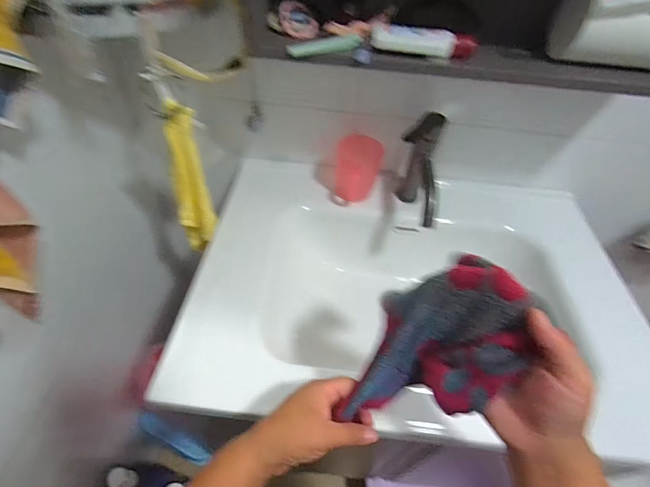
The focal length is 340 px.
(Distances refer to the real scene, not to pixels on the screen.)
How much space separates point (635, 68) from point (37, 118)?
2.767 ft

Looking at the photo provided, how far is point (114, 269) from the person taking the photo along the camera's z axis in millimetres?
718

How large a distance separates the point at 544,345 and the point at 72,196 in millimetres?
681

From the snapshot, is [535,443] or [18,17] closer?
[535,443]

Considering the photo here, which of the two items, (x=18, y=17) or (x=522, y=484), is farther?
(x=18, y=17)

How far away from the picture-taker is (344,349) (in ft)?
2.030

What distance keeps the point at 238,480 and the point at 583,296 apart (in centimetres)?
68.1

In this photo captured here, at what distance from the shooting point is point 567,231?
0.708 meters

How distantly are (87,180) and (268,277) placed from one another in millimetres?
360

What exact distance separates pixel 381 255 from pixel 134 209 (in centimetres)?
55.4

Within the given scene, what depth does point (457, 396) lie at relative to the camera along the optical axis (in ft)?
1.002

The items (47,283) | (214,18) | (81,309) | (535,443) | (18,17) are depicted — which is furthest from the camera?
(81,309)

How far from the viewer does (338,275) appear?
0.687 meters

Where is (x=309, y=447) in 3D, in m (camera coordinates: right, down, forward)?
(-0.015, 0.191, 0.316)

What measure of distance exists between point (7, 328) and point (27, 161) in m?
0.239

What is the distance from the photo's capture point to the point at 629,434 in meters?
0.602

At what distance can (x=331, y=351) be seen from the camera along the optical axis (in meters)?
0.609

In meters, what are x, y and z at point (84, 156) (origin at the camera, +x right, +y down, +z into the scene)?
(-0.410, -0.148, 0.577)

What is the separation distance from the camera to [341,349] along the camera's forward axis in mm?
618

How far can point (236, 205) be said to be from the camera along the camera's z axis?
0.620 m

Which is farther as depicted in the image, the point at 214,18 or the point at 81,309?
the point at 81,309

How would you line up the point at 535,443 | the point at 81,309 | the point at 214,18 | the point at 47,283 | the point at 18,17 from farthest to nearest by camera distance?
the point at 81,309
the point at 47,283
the point at 214,18
the point at 18,17
the point at 535,443

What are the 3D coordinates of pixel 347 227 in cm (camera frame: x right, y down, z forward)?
(4.6, -3.3, 70.1)
